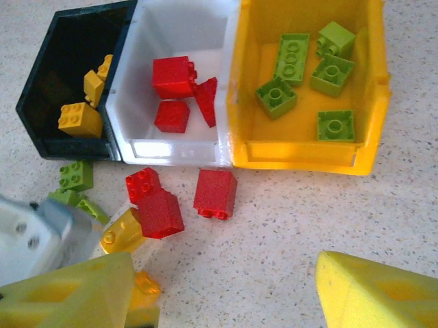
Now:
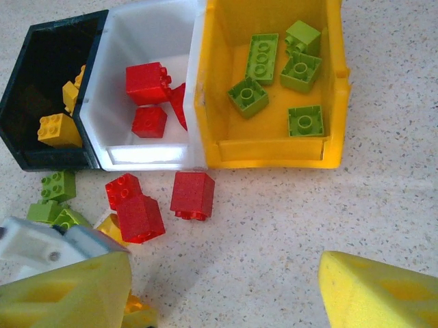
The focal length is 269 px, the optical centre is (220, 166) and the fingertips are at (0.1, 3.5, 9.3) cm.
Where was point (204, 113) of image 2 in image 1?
[235, 111]
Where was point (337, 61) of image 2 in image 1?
[378, 67]
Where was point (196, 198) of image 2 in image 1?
[220, 197]
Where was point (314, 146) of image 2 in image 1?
[345, 152]
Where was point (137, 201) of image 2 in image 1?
[159, 197]
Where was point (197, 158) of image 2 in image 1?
[223, 156]
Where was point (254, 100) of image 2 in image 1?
[283, 100]
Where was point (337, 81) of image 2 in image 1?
[378, 88]
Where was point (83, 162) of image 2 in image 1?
[104, 154]
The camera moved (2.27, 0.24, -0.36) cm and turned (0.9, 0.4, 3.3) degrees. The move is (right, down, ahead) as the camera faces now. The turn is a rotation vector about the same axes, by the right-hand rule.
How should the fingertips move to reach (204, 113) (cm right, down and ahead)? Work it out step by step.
Match in image 1: (235, 111)
Lens distortion: small
Without the rotation = (235, 111) rotated by (-0.9, -0.4, -3.3) degrees = (230, 115)
Disparity in x = 230 - 204 = 26 px
Pixels from centre = 230 - 220 = 10 px
Depth = (focal length * move right - pixels from centre * move ahead) / disparity = (269 * 2.27 - 10 * (-0.36)) / 26 = (610.63 - (-3.6)) / 26 = 614.23 / 26 = 23.6 cm
Right of the camera = (x - centre x) * depth / focal length = (204 - 220) * 23.6 / 269 = -1.4 cm
Down from the camera = (y - centre y) * depth / focal length = (113 - 166) * 23.6 / 269 = -4.6 cm
Offset = (right, down, depth) - fingertips = (-1.4, -4.6, 23.6) - (0.1, 3.5, 9.3) = (-1.5, -8.1, 14.3) cm
Is that point where the fingertips would close? no
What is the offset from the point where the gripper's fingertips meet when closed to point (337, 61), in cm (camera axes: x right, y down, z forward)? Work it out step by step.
Match in image 1: (378, 67)
Lens distortion: small
Without the rotation = (378, 67) rotated by (-0.9, -0.4, -3.3) degrees = (369, 63)
Disparity in x = 369 - 337 = 32 px
Pixels from centre = 369 - 220 = 149 px
Depth = (focal length * move right - pixels from centre * move ahead) / disparity = (269 * 2.27 - 149 * (-0.36)) / 32 = (610.63 - (-53.64)) / 32 = 664.27 / 32 = 20.8 cm
Right of the camera ~ 9.2 cm
Down from the camera ~ -8.2 cm
Offset = (right, down, depth) - fingertips = (9.2, -8.2, 20.8) - (0.1, 3.5, 9.3) = (9.1, -11.7, 11.5) cm
Is that point where the fingertips would close? no
